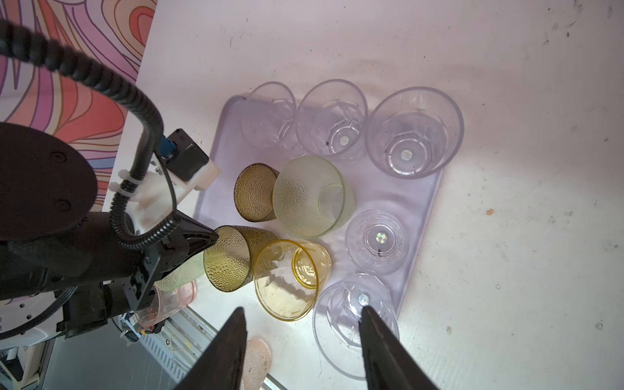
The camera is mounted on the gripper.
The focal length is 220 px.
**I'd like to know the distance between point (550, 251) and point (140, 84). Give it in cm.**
82.0 centimeters

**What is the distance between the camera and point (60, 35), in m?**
0.491 meters

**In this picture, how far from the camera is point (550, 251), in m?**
0.223 meters

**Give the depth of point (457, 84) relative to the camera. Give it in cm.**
27.2 centimeters

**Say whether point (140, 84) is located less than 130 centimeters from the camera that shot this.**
yes

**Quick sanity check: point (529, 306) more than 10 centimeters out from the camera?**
yes

